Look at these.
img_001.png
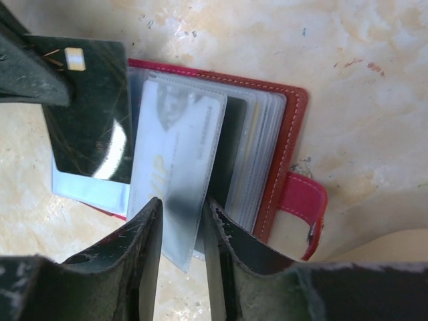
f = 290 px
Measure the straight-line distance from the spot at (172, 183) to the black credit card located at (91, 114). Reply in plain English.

2.4 in or so.

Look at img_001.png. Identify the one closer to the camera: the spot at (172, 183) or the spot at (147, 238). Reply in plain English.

the spot at (147, 238)

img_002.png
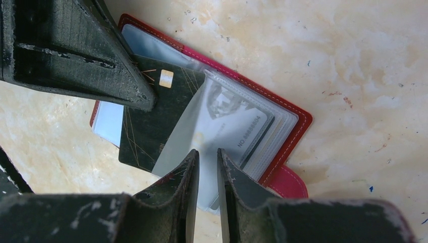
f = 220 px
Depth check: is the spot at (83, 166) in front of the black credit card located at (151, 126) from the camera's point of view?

No

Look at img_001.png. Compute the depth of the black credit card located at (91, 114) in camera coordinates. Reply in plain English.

Maybe 6.2 in.

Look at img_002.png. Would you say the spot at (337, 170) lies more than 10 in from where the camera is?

No

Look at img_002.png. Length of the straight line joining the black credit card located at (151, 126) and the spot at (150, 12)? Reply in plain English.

Close to 3.3 in.

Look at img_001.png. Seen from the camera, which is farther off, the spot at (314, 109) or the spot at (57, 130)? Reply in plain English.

Probably the spot at (57, 130).

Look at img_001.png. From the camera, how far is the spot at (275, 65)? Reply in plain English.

Its depth is about 5.7 in.

